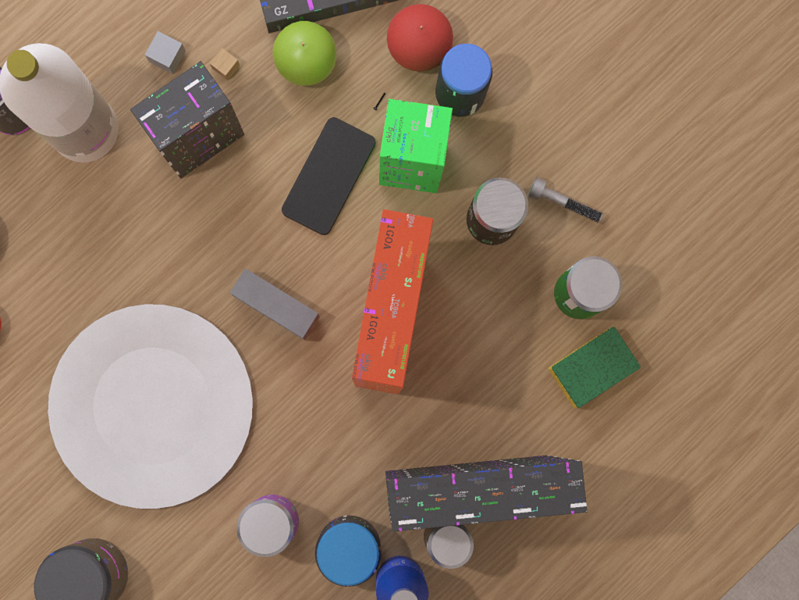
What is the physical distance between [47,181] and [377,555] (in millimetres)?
629

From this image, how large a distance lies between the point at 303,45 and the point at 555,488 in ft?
2.080

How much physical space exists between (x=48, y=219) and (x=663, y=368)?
2.628ft

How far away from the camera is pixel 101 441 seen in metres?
1.687

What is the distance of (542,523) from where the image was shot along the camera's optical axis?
66.66 inches

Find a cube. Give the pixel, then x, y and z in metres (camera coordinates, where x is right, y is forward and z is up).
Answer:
(225, 64), at (-0.221, 1.713, 0.297)

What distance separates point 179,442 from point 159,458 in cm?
3.1

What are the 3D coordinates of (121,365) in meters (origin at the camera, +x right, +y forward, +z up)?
(-0.348, 1.697, -0.082)

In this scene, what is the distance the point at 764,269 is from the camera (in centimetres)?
172.8

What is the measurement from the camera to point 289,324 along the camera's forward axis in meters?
1.656

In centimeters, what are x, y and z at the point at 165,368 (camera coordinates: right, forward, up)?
(-29.4, 169.8, -8.6)

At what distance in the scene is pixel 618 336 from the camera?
1.679 meters

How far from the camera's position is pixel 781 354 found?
1.719 meters

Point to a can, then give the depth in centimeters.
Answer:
[497,211], 160.5 centimeters

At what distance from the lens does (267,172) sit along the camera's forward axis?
1.727 meters

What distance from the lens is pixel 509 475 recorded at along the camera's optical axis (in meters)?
1.410
